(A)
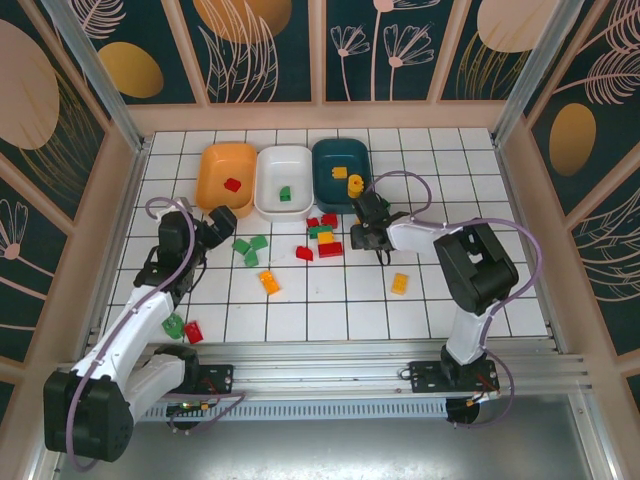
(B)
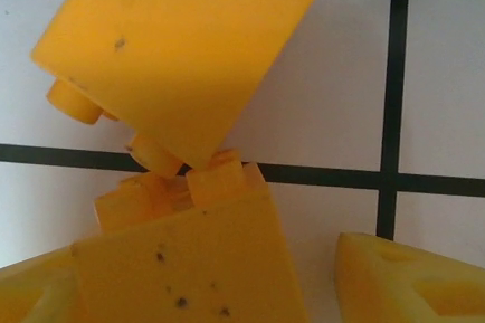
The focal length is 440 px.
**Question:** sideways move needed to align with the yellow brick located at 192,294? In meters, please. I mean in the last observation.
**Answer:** I'd say 0.005 m left.

